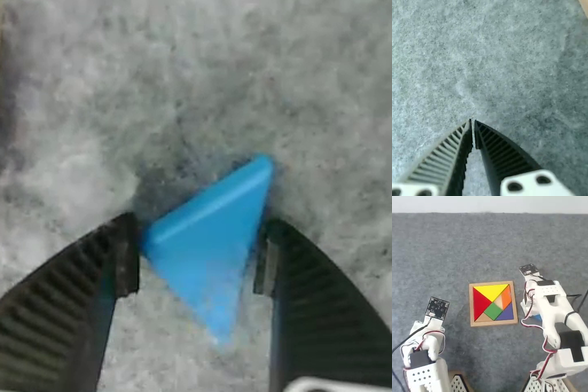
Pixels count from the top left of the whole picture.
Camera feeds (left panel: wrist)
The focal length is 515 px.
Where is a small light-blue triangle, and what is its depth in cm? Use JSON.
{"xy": [209, 237], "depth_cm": 11.2}
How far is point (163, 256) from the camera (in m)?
0.115
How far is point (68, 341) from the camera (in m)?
0.088
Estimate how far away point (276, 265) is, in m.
0.107
